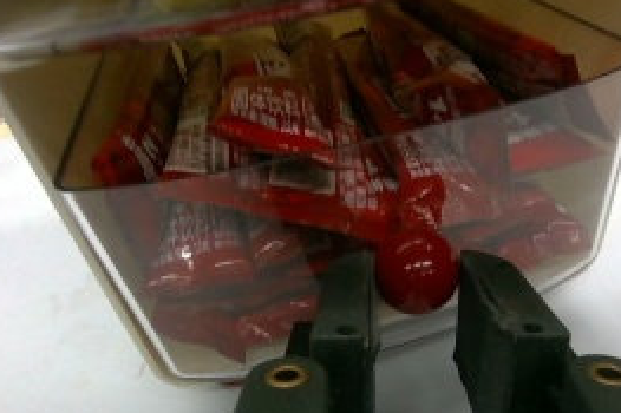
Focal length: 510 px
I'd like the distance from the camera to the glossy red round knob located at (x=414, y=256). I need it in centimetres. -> Close to 8.8 centimetres.
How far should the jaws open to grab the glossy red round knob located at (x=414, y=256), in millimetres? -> roughly 14 millimetres
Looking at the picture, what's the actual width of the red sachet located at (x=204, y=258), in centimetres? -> Approximately 1.8 centimetres.
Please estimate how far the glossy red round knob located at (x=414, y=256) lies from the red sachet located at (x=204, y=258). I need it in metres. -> Somewhere around 0.051 metres.
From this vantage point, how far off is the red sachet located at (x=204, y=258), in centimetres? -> Depth: 11.3 centimetres.
